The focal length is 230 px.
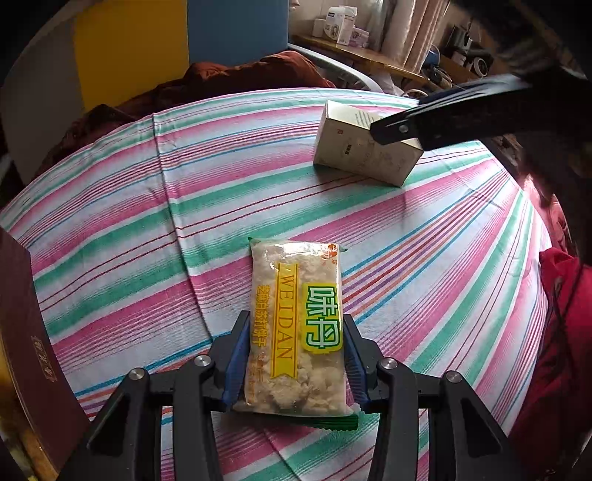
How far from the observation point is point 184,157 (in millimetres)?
187

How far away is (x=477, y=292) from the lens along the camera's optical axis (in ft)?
0.55

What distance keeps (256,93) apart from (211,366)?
36.2 centimetres

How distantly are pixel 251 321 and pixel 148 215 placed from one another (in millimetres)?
123

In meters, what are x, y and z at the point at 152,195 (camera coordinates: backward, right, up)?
(-0.160, -0.120, 0.054)

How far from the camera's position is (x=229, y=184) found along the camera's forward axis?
7.00 inches

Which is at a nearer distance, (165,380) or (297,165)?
(165,380)

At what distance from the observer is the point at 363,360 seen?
7.4cm

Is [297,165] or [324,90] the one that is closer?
[297,165]

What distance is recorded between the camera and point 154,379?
6.2 centimetres

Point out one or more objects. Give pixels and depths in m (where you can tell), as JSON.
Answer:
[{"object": "striped cloth", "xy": [110, 221], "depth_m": 0.141}, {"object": "red cloth", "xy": [562, 333]}, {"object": "dark maroon box", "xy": [29, 355]}, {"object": "rust-red blanket", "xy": [241, 77], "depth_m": 0.334}, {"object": "clear snack packet", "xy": [296, 326]}]

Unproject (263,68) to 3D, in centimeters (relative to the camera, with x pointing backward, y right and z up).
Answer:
(-31.2, -5.9, 35.8)

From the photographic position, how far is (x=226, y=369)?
2.70 inches

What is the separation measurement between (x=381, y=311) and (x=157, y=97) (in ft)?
2.29

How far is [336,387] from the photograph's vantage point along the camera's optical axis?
0.09 metres

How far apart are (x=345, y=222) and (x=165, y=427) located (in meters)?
0.19

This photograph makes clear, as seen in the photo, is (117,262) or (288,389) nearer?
(288,389)

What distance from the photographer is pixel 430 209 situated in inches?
8.32
